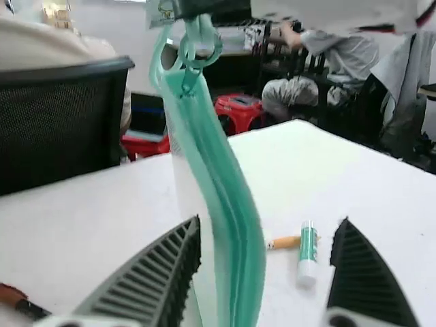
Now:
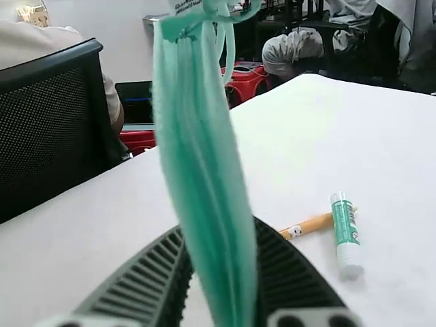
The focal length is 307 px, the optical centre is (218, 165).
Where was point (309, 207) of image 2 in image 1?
[282, 229]
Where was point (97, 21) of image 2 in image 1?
[115, 33]
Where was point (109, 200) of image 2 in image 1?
[111, 195]
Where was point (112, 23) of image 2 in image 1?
[128, 38]
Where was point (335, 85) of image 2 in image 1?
[321, 135]
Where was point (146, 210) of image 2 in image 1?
[144, 208]
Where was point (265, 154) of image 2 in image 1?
[253, 181]
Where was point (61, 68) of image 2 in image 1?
[93, 74]
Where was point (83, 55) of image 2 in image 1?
[113, 67]
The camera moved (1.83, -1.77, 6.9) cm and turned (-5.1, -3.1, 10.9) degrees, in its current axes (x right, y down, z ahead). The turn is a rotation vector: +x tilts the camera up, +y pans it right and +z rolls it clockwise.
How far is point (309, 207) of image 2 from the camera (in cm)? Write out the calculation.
In image 1: (282, 229)
Lens distortion: small
With the camera's turn undone = (282, 229) rotated by (5.1, 3.1, -10.9) degrees = (307, 187)
Disparity in y = 187 − 207 = -20 px
Pixels from centre = 187 − 165 = 22 px
Depth = (focal length × move down − pixels from centre × move ahead) ÷ disparity = (307 × (-1.77) − 22 × 6.9) ÷ (-20) = (-543.39 − 151.8) ÷ (-20) = -695.19 ÷ (-20) = 34.8 cm
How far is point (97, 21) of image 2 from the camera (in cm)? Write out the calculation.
In image 1: (115, 33)
Lens distortion: small
With the camera's turn undone = (115, 33) rotated by (5.1, 3.1, -10.9) degrees = (103, 24)
Disparity in x = 103 − 97 = 6 px, too small to triangulate
Depth ≈ 206.5 cm
